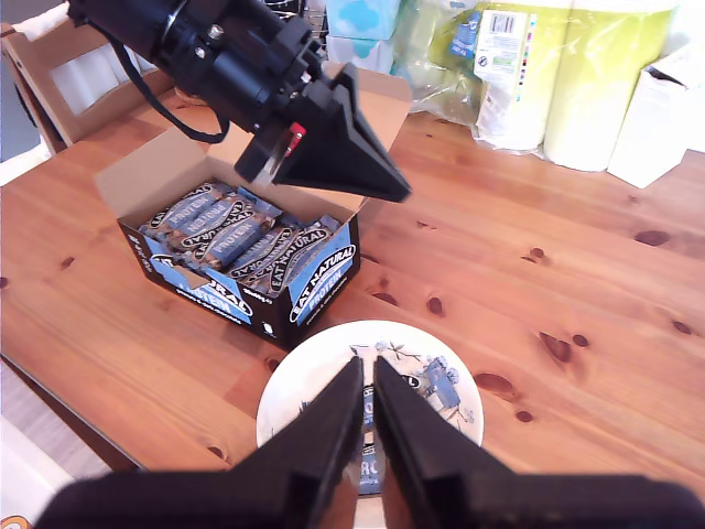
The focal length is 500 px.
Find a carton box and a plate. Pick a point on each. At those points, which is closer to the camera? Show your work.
Carton box: pixel (152, 176), depth ~ 59.2 cm
Plate: pixel (420, 357), depth ~ 48.8 cm
Compare the depths: 48.8 < 59.2
Closer: plate
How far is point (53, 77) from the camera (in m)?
0.814
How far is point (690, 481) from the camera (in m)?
0.410
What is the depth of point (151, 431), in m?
0.473
